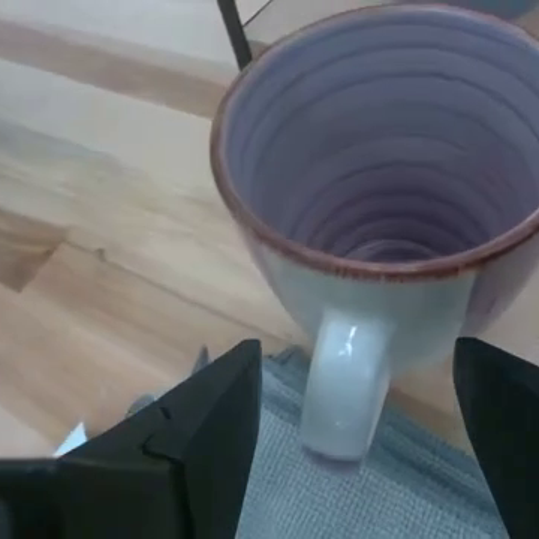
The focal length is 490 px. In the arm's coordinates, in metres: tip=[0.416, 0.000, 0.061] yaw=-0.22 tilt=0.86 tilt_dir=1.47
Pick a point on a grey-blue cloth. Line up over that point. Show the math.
Grey-blue cloth: at (415, 494)
Where the gripper would land: (358, 355)
Error right in the picture ≈ 0.013 m
Error up in the picture ≈ -0.025 m
Picture right, in the arm's axes = (cos(yaw), sin(yaw)) = (cos(-0.22), sin(-0.22)) = (0.976, -0.218)
Picture up, in the arm's axes = (-sin(yaw), cos(yaw)) = (0.218, 0.976)
Move = error right × picture right + error up × picture up = 0.013 × (0.976, -0.218) + (-0.025) × (0.218, 0.976) = (0.007, -0.027) m
New position = tip + move = (0.416, 0.000) + (0.007, -0.027) = (0.423, -0.027) m
Distance to move = √(0.007² + (-0.027)²) = 0.028 m
Lined up to begin with (within 0.02 m)? 0.028 ≥ 0.02, so no
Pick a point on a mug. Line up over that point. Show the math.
Mug: at (402, 136)
Where the gripper would land: (358, 355)
Error right in the picture ≈ 0.016 m
Error up in the picture ≈ 0.077 m
Picture right, in the arm's axes = (cos(yaw), sin(yaw)) = (cos(-0.22), sin(-0.22)) = (0.976, -0.218)
Picture up, in the arm's axes = (-sin(yaw), cos(yaw)) = (0.218, 0.976)
Move = error right × picture right + error up × picture up = 0.016 × (0.976, -0.218) + 0.077 × (0.218, 0.976) = (0.032, 0.072) m
New position = tip + move = (0.416, 0.000) + (0.032, 0.072) = (0.448, 0.072) m
Distance to move = √(0.032² + 0.072²) = 0.079 m
Lined up to begin with (within 0.02 m)? 0.079 ≥ 0.02, so no
